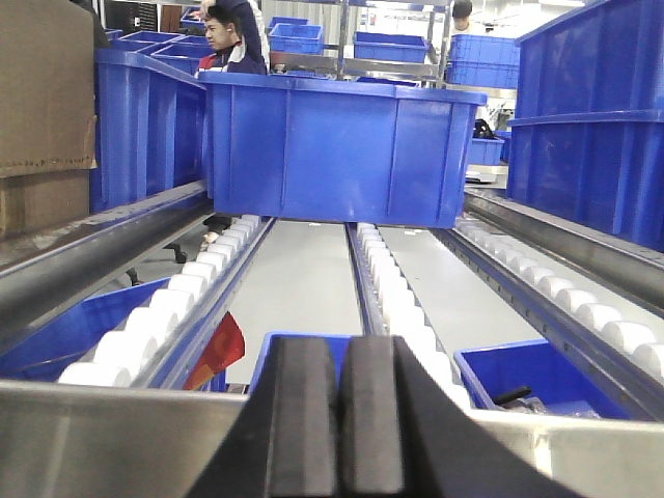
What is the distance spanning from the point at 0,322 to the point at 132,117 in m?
0.30

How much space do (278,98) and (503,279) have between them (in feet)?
1.10

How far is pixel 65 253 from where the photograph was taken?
38.4 centimetres

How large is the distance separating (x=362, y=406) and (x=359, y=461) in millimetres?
11

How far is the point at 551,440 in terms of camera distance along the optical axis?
180mm

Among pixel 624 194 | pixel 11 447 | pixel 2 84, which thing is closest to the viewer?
pixel 11 447

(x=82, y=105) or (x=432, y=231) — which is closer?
(x=82, y=105)

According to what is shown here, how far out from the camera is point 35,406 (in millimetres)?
180

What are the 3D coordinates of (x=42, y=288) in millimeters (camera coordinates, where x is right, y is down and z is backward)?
(-202, 40, -360)

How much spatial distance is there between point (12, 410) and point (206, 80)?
1.620 feet

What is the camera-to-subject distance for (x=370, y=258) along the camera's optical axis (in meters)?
0.51

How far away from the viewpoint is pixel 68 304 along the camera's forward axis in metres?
0.40

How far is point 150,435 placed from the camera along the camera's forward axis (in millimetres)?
176

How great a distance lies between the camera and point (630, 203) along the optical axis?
618 millimetres

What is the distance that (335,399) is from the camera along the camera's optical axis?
90mm

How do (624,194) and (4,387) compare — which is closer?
(4,387)

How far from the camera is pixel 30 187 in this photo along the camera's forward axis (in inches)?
17.62

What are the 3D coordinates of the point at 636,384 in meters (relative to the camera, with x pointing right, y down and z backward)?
(0.187, 0.094, -0.318)

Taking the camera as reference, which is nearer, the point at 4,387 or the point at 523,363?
the point at 4,387

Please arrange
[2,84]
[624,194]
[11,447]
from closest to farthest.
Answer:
1. [11,447]
2. [2,84]
3. [624,194]

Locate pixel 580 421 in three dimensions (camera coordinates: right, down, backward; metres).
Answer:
(0.087, 0.067, -0.182)

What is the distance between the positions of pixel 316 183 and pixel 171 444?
0.50 m

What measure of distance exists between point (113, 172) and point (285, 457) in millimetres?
560
